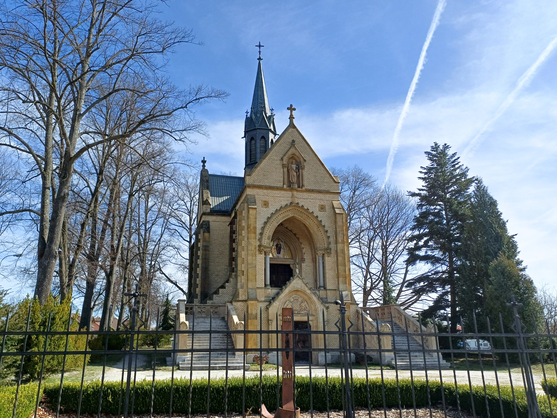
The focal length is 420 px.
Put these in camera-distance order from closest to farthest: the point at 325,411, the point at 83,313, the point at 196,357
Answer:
the point at 325,411
the point at 196,357
the point at 83,313

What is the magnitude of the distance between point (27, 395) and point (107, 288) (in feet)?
49.5

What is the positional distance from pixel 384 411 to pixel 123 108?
1357cm

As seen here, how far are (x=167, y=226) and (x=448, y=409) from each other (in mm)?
28924

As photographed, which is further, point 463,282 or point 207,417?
point 463,282

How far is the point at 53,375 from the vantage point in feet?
47.1

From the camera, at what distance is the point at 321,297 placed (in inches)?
915

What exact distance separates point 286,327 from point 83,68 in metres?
11.6

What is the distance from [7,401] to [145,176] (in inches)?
451

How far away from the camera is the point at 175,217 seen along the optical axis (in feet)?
113

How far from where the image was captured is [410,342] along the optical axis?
21154mm

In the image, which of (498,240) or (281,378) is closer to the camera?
(281,378)

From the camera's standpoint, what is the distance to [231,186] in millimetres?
32314

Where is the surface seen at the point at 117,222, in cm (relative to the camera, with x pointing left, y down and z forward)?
(942, 80, 2453)

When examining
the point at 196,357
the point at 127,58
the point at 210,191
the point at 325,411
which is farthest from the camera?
the point at 210,191

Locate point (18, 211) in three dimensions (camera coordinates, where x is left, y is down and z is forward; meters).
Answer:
(8.97, 0.10, 14.51)

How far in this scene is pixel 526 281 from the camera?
73.7 feet

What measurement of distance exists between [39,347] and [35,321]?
0.92m

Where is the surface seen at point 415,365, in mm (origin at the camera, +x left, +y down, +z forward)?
(-6054, 6918, 18545)

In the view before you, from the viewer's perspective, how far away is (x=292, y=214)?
2412 cm

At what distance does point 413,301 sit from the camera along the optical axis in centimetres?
3253

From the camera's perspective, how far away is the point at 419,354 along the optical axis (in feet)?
63.7

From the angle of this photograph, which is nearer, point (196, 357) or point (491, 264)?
point (196, 357)
